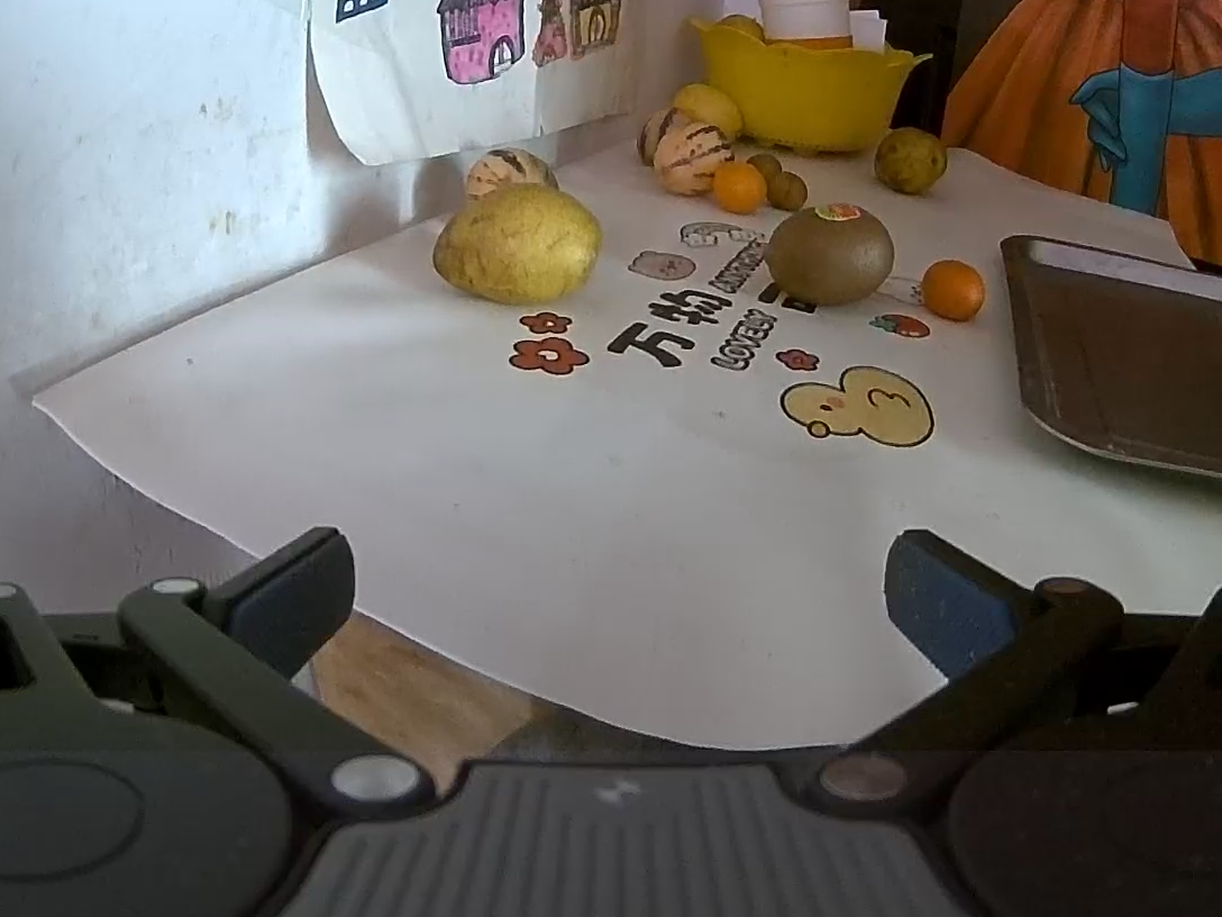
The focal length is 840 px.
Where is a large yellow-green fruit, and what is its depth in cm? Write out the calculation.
Position in the image: (521, 242)
Opposite edges: (451, 220), (592, 267)
Size in the image = sqrt((592 - 451)**2 + (267 - 220)**2) = 149 px
Real size ~ 6.4 cm
Distance from the camera = focal length * real size / size in the image = 840 * 6.4 / 149 = 36.1 cm
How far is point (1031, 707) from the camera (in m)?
0.07
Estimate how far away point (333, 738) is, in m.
0.06
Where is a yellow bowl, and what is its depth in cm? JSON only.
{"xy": [814, 100], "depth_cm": 65.9}
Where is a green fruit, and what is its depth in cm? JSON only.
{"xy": [908, 161], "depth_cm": 61.2}
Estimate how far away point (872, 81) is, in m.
0.65
